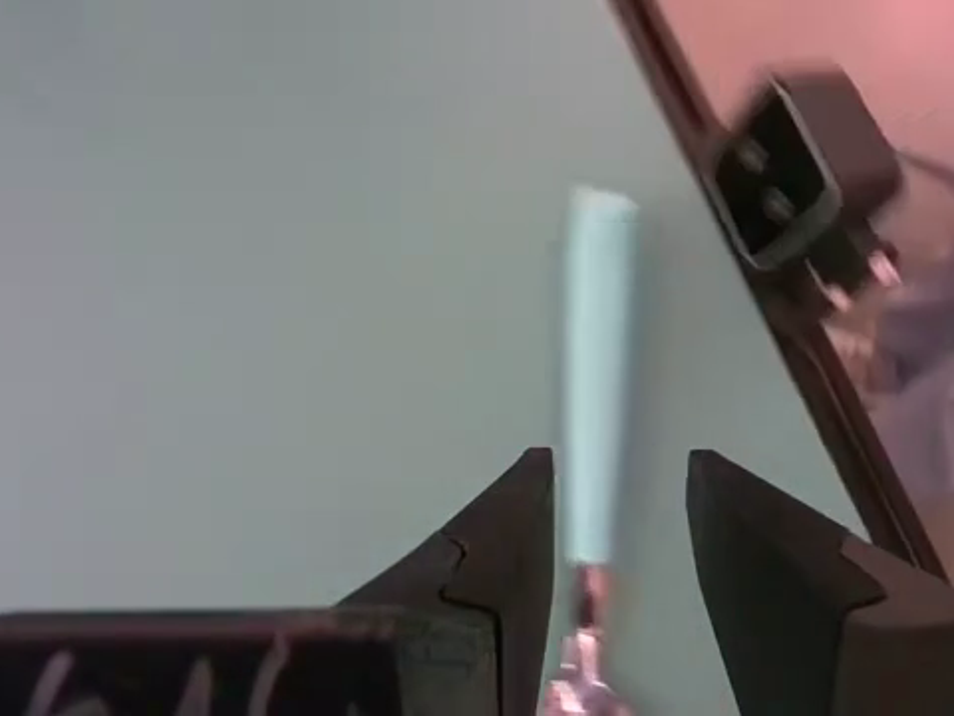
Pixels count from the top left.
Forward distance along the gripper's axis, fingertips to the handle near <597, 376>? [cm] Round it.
8cm
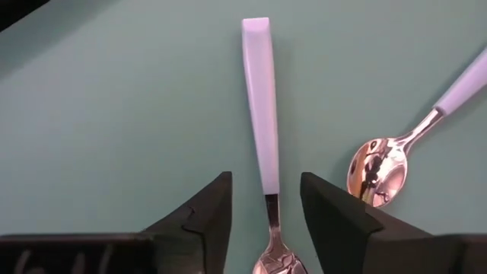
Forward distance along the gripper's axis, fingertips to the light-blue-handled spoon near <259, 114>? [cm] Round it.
2cm
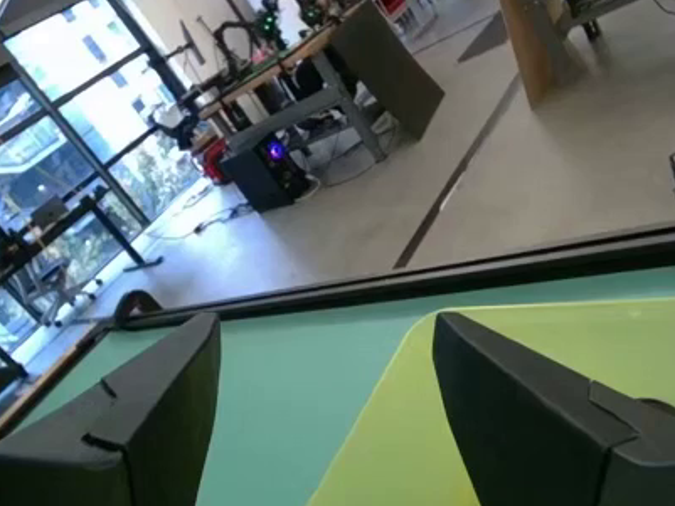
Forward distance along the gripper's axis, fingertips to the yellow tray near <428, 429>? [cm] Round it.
13cm
